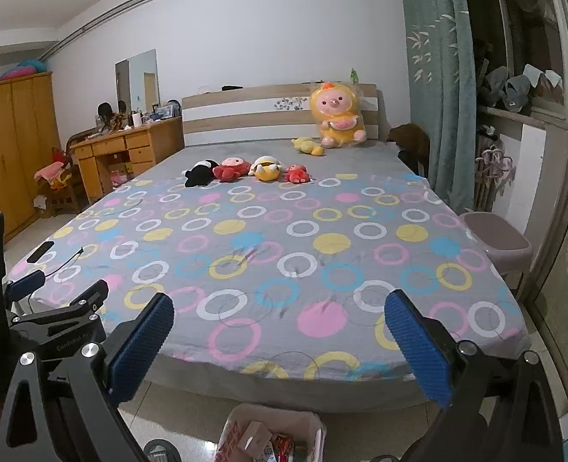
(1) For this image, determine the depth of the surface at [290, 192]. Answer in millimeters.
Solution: About 1138 millimeters.
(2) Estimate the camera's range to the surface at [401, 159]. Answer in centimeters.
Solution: 168.8 centimeters or so.
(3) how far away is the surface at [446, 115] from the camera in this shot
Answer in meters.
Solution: About 1.121 meters from the camera.
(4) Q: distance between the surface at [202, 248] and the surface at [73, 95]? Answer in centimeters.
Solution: I'd say 348.2 centimeters.
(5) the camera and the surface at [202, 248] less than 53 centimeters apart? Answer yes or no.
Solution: no
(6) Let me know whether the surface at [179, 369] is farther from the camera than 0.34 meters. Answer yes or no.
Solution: yes
